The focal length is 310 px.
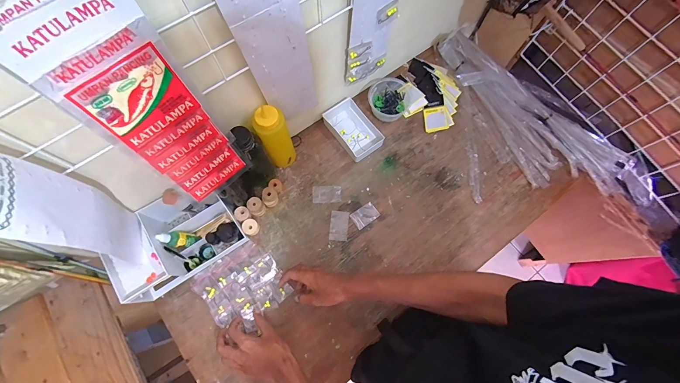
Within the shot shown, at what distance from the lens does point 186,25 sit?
14.47 inches

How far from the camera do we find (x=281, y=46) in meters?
0.457

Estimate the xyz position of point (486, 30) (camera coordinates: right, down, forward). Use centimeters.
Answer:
(39.0, -42.7, 82.0)

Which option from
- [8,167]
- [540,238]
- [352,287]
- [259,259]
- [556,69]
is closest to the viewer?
[8,167]

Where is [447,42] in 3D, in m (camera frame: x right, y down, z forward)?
(0.270, -0.373, 0.774)

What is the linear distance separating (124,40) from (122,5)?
3.4 centimetres

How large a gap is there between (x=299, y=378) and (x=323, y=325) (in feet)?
0.436

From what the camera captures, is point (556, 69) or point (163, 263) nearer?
point (163, 263)

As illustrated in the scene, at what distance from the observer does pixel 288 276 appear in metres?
0.591

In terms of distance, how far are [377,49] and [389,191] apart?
0.992 feet

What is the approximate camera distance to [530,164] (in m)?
0.713

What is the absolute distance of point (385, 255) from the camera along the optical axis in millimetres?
667

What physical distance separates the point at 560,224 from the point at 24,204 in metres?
1.258

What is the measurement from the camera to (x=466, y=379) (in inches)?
13.00

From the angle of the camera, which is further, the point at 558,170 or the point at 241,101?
the point at 558,170

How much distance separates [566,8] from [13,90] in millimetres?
909

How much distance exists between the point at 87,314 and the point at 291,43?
0.581 meters

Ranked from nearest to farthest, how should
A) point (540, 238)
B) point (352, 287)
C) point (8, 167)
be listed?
1. point (8, 167)
2. point (352, 287)
3. point (540, 238)

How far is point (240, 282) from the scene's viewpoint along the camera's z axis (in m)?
0.642

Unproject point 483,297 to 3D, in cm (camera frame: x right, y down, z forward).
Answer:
(18.4, 13.6, 39.5)

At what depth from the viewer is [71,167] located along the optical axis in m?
0.417

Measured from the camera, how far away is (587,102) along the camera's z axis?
0.744 metres
